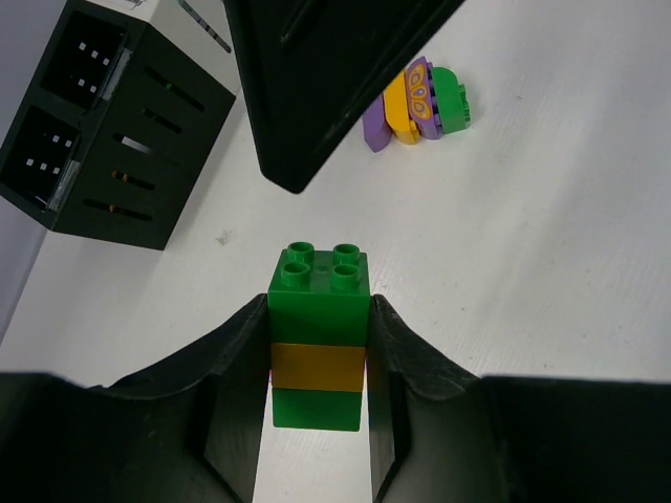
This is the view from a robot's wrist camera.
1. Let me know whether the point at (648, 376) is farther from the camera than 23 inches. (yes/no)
No.
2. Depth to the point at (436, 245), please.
13.8 inches.
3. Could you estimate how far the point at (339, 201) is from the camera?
15.2 inches.
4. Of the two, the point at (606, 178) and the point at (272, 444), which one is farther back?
The point at (272, 444).
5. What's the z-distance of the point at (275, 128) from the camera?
3.8 inches.
